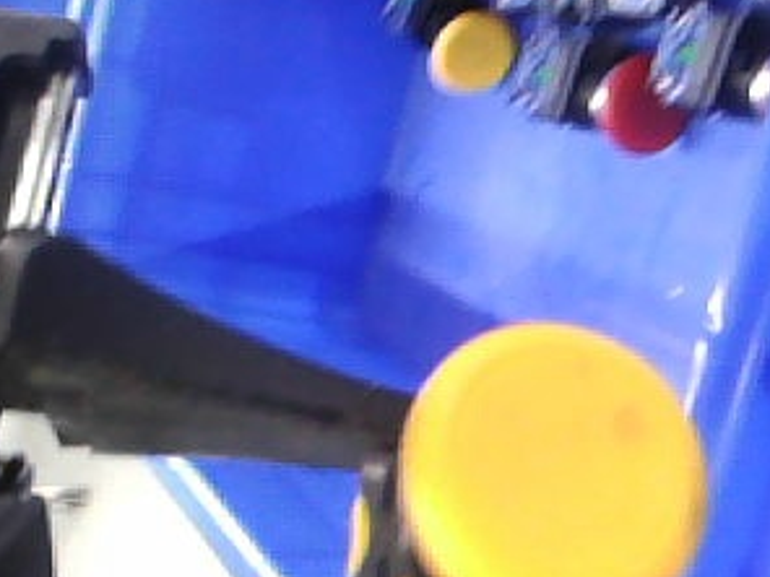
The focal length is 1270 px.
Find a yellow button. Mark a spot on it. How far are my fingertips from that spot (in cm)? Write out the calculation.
Where the fingertips would meet: pixel (464, 574), depth ≈ 11.7 cm
Yellow button: pixel (555, 474), depth ≈ 15.0 cm
Ahead = object depth − fingertip depth = 15.0 − 11.7 = 3.3 cm
Right of the fingertips ≈ 1.1 cm
Down from the fingertips ≈ -0.3 cm
Straight-line distance = √(ahead² + right² + down²) = √(3.3² + 1.1² + (-0.3)²) = 3.5 cm
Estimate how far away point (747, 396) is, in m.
0.224
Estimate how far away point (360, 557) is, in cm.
16.8
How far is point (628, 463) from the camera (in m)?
0.152
